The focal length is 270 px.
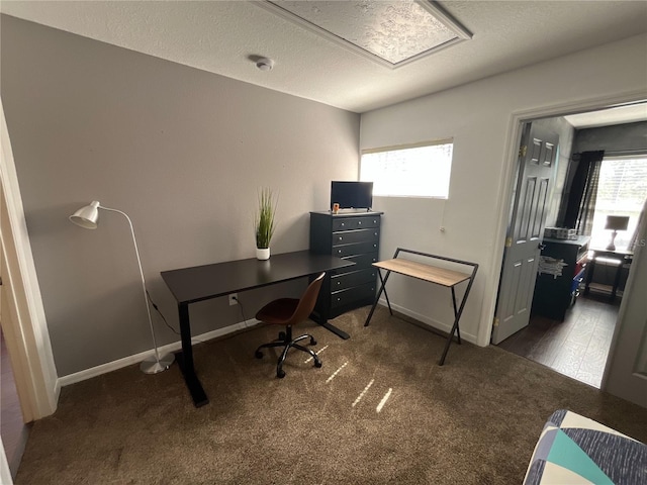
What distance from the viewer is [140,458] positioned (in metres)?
1.52

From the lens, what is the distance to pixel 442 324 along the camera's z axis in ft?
9.70

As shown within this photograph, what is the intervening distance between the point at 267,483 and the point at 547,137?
11.6 ft

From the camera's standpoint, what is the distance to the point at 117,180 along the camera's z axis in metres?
2.06

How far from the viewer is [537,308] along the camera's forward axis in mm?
3412

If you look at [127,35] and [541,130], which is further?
[541,130]

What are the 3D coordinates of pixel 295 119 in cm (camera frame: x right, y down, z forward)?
(-30, -132, 296)

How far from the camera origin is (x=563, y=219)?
4305 millimetres

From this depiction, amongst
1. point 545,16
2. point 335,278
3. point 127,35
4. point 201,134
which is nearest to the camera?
point 545,16

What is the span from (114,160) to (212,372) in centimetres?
180

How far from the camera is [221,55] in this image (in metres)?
2.05

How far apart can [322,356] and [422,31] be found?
253cm

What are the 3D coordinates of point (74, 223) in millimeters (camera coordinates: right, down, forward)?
(-1769, -133, 1948)

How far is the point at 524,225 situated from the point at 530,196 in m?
0.28

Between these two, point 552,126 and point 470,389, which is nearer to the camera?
point 470,389

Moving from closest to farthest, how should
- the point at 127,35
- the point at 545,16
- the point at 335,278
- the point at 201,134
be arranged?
1. the point at 545,16
2. the point at 127,35
3. the point at 201,134
4. the point at 335,278

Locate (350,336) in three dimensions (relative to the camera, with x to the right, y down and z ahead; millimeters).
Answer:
(271, 956, 2775)

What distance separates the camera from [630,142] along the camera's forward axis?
3.72 metres

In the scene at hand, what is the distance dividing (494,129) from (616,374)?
209 centimetres

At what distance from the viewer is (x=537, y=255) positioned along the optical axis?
9.76 feet

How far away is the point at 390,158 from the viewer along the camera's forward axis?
11.1 ft

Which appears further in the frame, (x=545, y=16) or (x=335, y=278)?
(x=335, y=278)

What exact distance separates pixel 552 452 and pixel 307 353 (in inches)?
70.3
